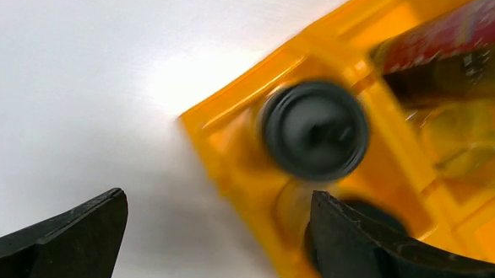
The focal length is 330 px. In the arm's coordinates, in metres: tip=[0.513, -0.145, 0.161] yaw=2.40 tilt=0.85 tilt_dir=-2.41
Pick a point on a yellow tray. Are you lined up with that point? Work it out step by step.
Yellow tray: pixel (456, 216)
Where the gripper would land, going straight down: (209, 179)
Offset right in the image ≈ 0.174 m
Offset up in the image ≈ -0.027 m
Image right, in the arm's axes = (cos(yaw), sin(yaw)) = (cos(2.40), sin(2.40)) = (-0.737, 0.675)
Image up, in the arm's axes = (-sin(yaw), cos(yaw)) = (-0.675, -0.737)
Move = offset right × image right + offset up × image up = 0.174 × (-0.737, 0.675) + (-0.027) × (-0.675, -0.737) = (-0.110, 0.137) m
Target = tip + move = (0.513, -0.145) + (-0.110, 0.137) = (0.403, -0.008) m
Distance to move = √((-0.110)² + 0.137²) = 0.176 m
Lined up (within 0.02 m)? 0.176 ≥ 0.02, so no
